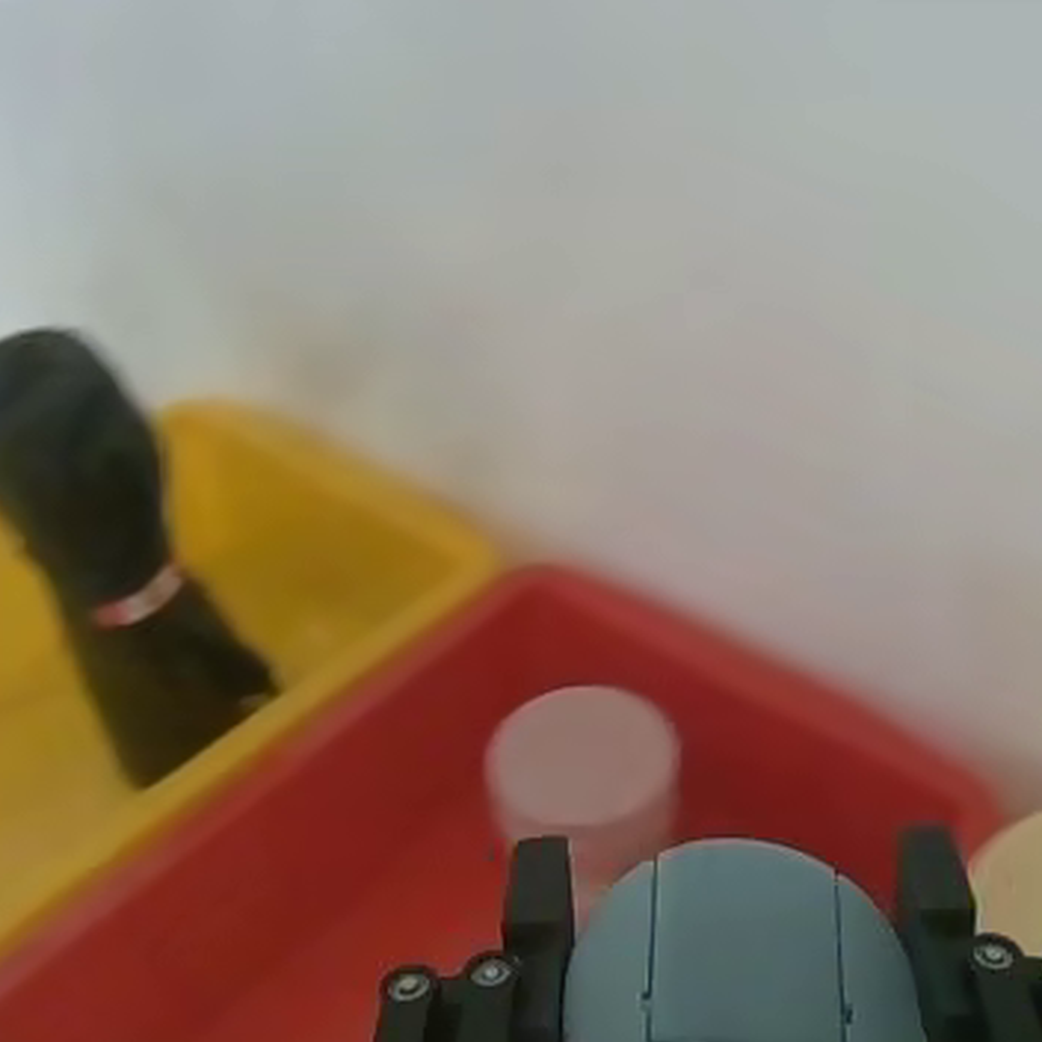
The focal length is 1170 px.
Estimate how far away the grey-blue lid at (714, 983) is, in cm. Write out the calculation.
True span ≈ 4.6 cm
Endpoints: (568, 991), (914, 974)
Span in pixels = √((914 - 568)² + (991 - 974)²) = 346 px
Depth = focal length · true span / span in pixels = 1170 · 4.6 / 346 = 15.6 cm
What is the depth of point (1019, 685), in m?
0.33
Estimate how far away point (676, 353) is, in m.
0.34
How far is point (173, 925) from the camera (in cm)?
31.5
